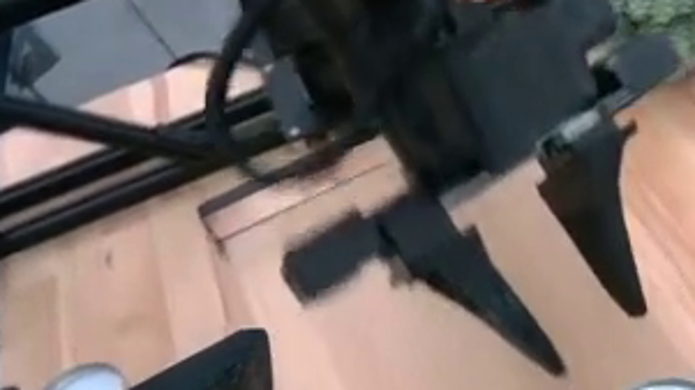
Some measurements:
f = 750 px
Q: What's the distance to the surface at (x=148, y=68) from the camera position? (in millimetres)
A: It's 2097 mm away.
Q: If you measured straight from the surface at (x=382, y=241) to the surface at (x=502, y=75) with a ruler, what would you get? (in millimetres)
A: 74 mm or so.
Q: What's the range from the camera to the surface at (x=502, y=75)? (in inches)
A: I'd estimate 10.3 in.
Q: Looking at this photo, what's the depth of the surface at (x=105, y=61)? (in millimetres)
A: It's 2159 mm away.
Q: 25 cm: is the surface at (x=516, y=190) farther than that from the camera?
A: yes
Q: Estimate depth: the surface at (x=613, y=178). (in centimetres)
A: Maybe 29.1 cm.
